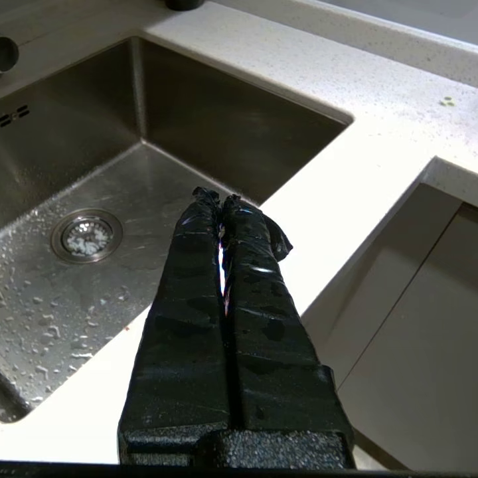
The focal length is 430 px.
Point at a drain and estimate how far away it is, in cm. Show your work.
Pixel: (87, 231)
Edges: (50, 236), (121, 236)
Size in the image = 121 - 50 = 71 px
Real size ≈ 11.4 cm
Depth = focal length · real size / size in the image = 430 · 11.4 / 71 = 69.0 cm
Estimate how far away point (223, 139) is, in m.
0.706
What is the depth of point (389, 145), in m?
0.487
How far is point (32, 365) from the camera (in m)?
0.556
